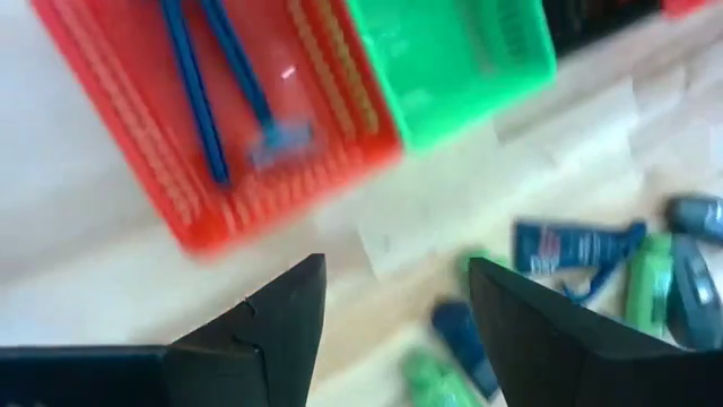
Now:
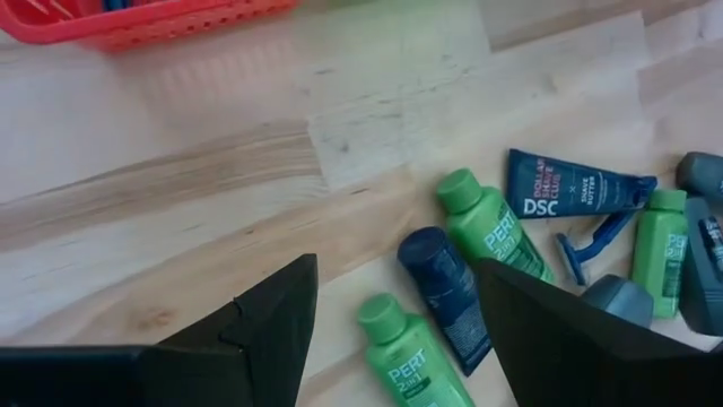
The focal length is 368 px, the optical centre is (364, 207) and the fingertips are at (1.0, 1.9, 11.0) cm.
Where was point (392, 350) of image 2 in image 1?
[431, 393]
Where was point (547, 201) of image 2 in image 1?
[550, 259]
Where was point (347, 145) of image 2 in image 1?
[387, 240]
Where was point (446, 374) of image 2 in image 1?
out of view
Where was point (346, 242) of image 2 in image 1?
[390, 316]
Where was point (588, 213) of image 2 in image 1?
[585, 264]
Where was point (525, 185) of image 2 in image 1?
[531, 248]
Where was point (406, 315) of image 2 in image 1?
[440, 366]
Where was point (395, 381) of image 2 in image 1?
out of view
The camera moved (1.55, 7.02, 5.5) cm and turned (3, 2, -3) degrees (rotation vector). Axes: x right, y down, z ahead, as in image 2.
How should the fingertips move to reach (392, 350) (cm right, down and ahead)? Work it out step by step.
Match in image 1: (431, 393)
Lens distortion: small
With the camera's turn undone = (431, 393) rotated by (-3, -2, 3) degrees = (409, 420)
Parallax in y = 420 - 350 = 70 px
Pixels from centre = 420 - 207 = 213 px
Depth = (focal length * move down - pixels from centre * move ahead) / parallax = (368 * 7.02 - 213 * 5.5) / 70 = (2583.36 - 1171.5) / 70 = 1411.86 / 70 = 20.2 cm
Right of the camera = (x - centre x) * depth / focal length = (392 - 364) * 20.2 / 368 = 1.5 cm
Down from the camera = (y - centre y) * depth / focal length = (350 - 207) * 20.2 / 368 = 7.8 cm
From the fingertips = (right, down, depth) - fingertips = (1.5, 7.8, 20.2) - (1.0, 1.9, 11.0) = (0.5, 5.9, 9.2) cm
Would the fingertips close on that exact spot? no
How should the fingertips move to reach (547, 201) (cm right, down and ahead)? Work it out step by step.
Match in image 1: (550, 259)
Lens distortion: small
With the camera's turn undone = (550, 259) rotated by (-3, -2, 3) degrees = (532, 287)
Parallax in y = 287 - 201 = 86 px
Pixels from centre = 287 - 207 = 80 px
Depth = (focal length * move down - pixels from centre * move ahead) / parallax = (368 * 7.02 - 80 * 5.5) / 86 = (2583.36 - 440) / 86 = 2143.36 / 86 = 24.9 cm
Right of the camera = (x - centre x) * depth / focal length = (547 - 364) * 24.9 / 368 = 12.4 cm
Down from the camera = (y - centre y) * depth / focal length = (201 - 207) * 24.9 / 368 = -0.4 cm
From the fingertips = (right, down, depth) - fingertips = (12.4, -0.4, 24.9) - (1.0, 1.9, 11.0) = (11.4, -2.3, 13.9) cm
Would the fingertips close on that exact spot? no
